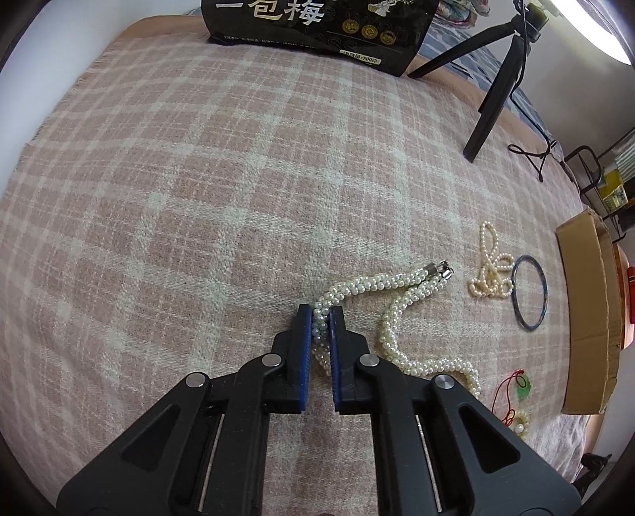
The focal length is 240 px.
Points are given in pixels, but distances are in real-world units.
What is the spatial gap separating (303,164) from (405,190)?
71mm

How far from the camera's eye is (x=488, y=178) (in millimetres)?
191

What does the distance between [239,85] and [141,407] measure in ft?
0.76

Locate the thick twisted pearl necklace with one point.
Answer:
(380, 286)

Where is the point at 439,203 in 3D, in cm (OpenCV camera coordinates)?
(8.9, -3.4, 16.1)

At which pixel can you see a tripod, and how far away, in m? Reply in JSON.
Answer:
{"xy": [495, 91], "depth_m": 0.152}

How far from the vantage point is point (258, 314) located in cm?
11.2

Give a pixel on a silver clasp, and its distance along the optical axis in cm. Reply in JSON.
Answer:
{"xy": [439, 272], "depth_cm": 14.1}

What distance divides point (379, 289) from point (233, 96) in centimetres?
17.3

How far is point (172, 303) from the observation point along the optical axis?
10.3 cm

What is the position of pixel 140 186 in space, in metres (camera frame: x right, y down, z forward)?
(-0.107, -0.039, 0.116)

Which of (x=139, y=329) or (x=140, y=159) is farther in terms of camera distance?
(x=140, y=159)

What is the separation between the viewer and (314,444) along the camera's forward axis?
0.10 m

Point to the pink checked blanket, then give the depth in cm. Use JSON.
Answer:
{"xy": [198, 198], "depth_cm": 12.3}

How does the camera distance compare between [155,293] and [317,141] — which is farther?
[317,141]

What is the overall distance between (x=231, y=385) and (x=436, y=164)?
201mm

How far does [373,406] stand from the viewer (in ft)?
0.22

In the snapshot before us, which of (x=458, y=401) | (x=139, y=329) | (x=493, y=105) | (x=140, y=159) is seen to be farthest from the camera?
(x=493, y=105)

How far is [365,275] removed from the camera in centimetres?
13.0

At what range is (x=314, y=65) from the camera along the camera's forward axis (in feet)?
0.62

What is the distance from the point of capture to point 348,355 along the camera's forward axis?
0.281 ft
